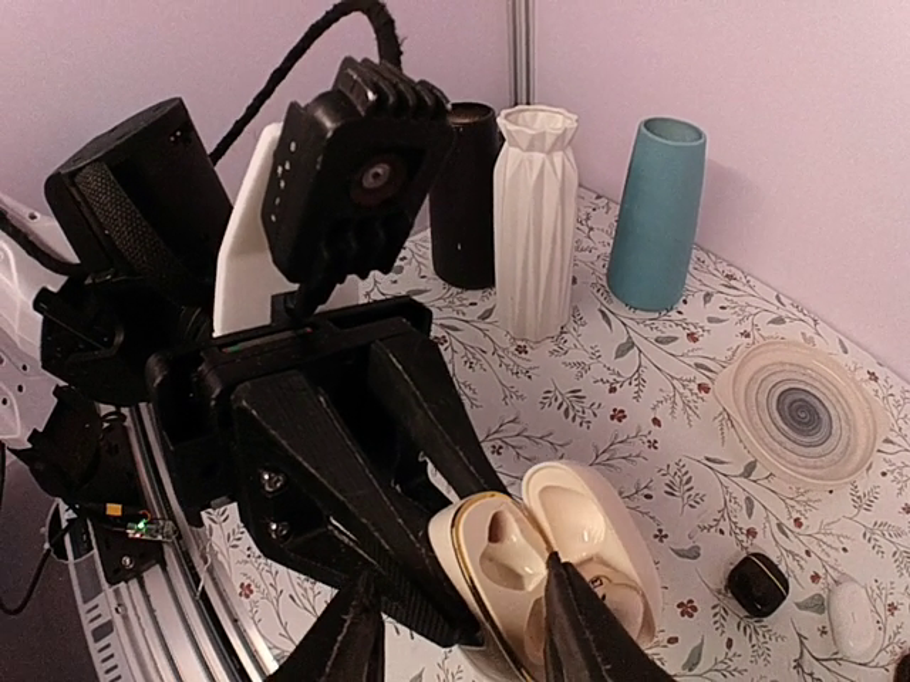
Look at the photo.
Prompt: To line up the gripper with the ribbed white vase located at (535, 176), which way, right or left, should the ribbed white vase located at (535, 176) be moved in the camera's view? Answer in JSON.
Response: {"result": "left"}

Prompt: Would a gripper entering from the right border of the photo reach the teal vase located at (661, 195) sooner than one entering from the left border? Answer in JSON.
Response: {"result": "yes"}

